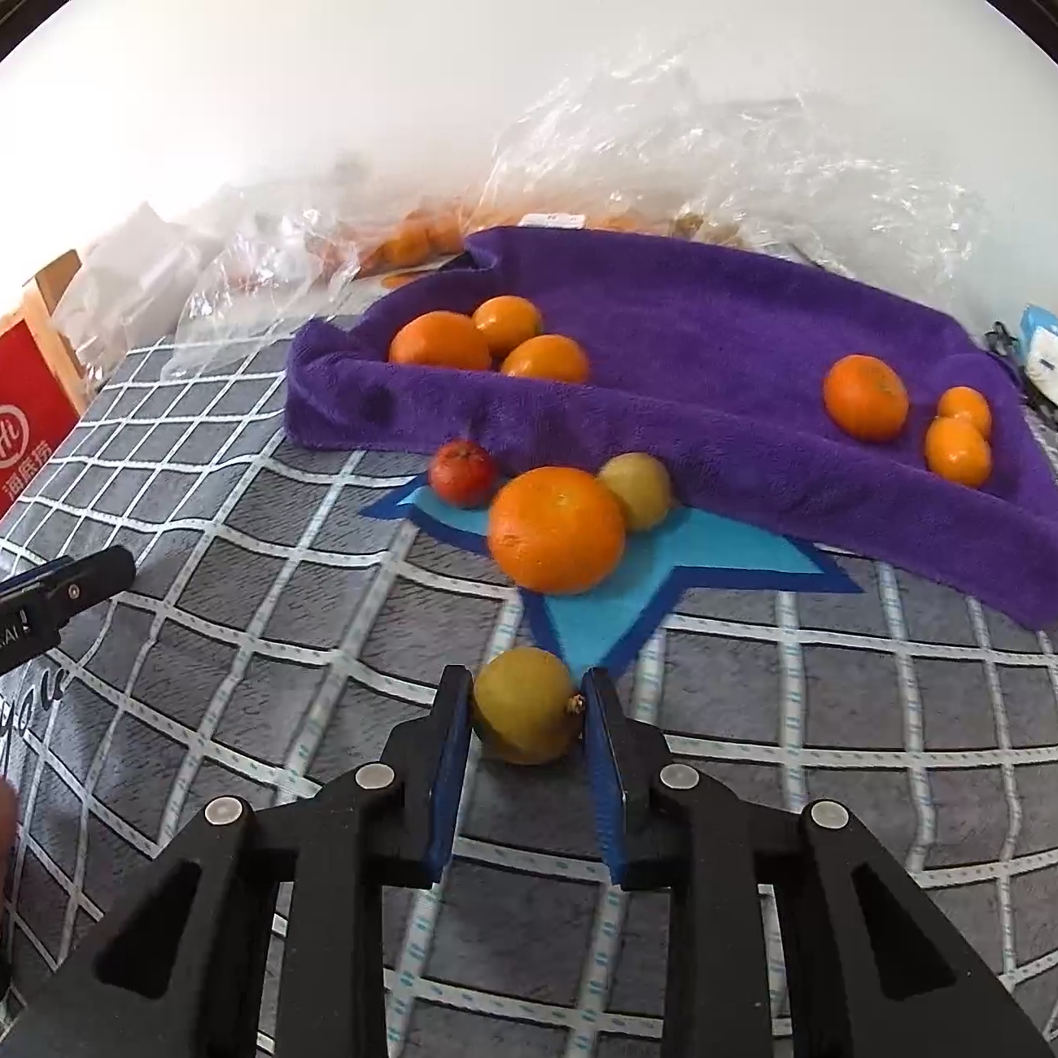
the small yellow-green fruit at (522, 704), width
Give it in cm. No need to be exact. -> 2cm.
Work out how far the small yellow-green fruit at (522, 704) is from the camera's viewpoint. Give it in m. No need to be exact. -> 0.10m.
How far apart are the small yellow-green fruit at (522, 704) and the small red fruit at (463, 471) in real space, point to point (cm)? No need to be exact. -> 9cm.
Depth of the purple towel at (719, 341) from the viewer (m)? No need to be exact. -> 0.24m.
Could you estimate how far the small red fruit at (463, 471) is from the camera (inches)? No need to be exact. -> 7in.
